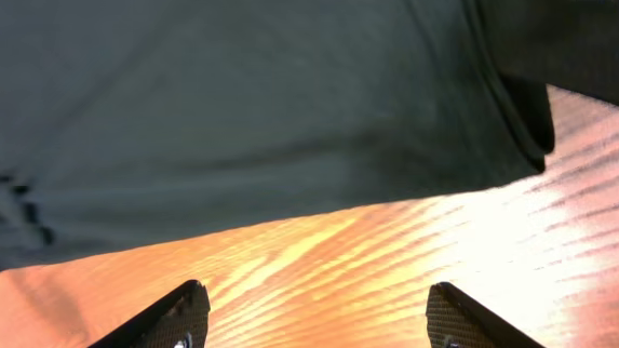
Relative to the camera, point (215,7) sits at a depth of 17.3 centimetres.
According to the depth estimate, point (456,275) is 19.1 centimetres from the camera.
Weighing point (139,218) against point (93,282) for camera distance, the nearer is point (139,218).
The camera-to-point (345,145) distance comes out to 18.0 centimetres.
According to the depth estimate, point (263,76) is 18.0 centimetres from the camera.
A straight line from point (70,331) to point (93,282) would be 20.1 centimetres long.
